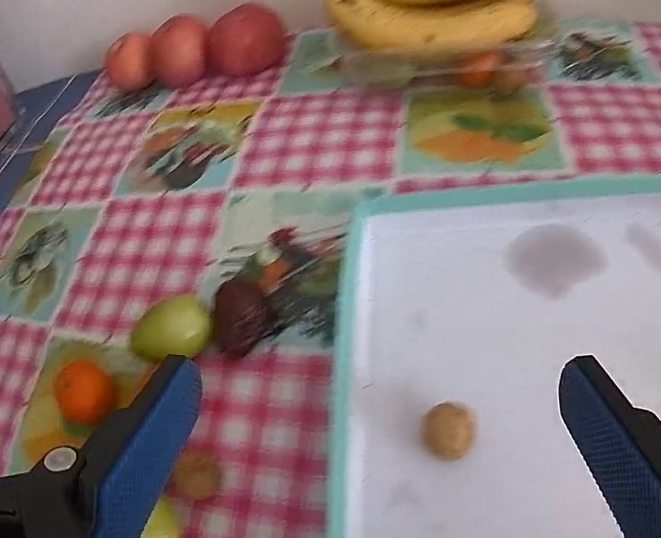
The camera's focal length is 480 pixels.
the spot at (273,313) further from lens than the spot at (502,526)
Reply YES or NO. YES
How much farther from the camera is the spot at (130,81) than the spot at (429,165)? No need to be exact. 16 cm farther.
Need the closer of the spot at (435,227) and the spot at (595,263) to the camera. Pretty sure it's the spot at (595,263).
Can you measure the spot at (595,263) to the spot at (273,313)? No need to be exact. It comes to 19 cm.
